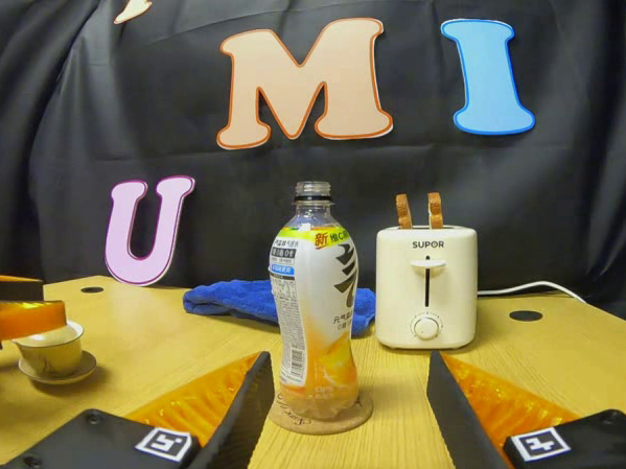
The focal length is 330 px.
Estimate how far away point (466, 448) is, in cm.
8.1
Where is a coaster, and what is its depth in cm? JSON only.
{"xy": [320, 414], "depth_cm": 22.4}
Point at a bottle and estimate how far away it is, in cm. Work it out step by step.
Pixel: (313, 301)
Edges: (276, 309), (354, 306)
Apparent size = √((354 − 276)² + (309 − 306)²) = 78 px
Actual size ≈ 5.5 cm
Depth = focal length × actual size ÷ apparent size = 330 × 5.5 ÷ 78 = 23.3 cm
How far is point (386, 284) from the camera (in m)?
0.40
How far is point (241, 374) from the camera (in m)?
0.12
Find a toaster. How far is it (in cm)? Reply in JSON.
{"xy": [425, 284], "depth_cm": 38.1}
